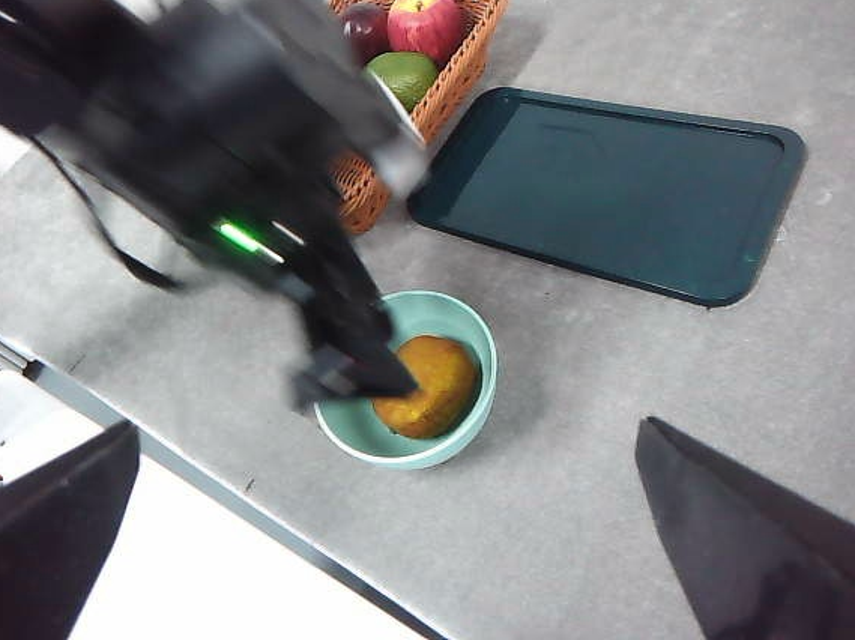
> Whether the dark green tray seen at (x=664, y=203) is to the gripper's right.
yep
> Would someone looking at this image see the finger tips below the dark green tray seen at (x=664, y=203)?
yep
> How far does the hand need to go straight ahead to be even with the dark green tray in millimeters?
378
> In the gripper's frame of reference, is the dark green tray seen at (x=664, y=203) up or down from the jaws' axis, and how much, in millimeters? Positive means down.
57
